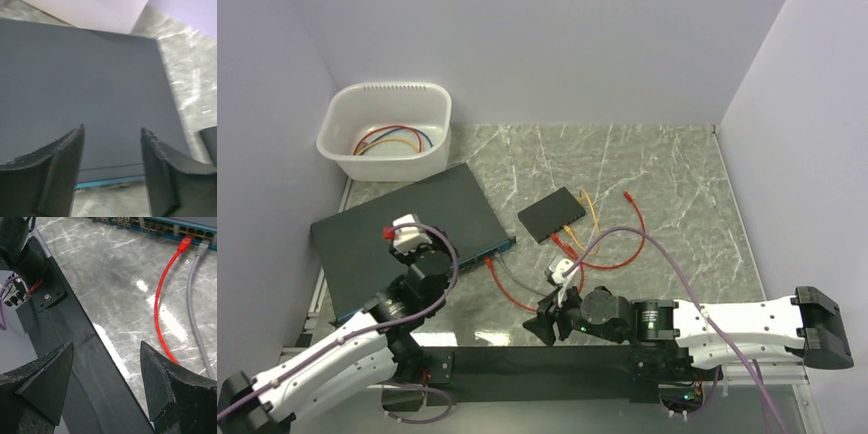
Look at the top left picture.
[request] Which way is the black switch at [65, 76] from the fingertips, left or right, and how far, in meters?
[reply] Left 0.09 meters.
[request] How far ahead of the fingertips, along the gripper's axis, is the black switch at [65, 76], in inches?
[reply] 6 inches.
